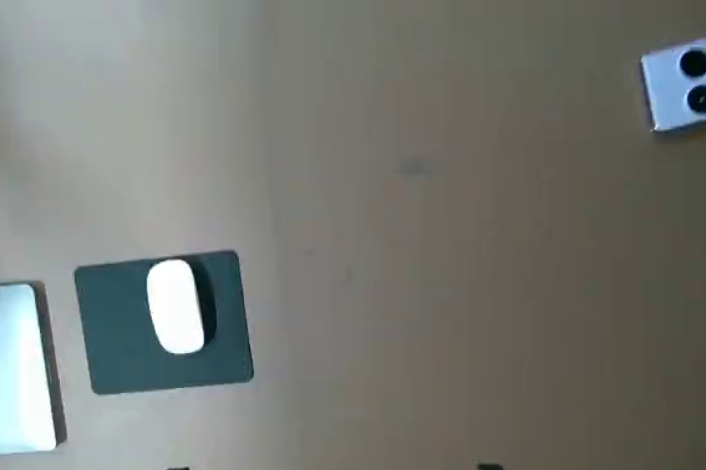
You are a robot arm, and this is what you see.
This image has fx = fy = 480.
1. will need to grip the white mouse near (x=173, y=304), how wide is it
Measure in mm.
62 mm
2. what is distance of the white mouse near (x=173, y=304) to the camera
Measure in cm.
Looks like 58.1 cm.
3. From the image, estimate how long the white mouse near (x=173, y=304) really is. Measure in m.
Maybe 0.115 m.
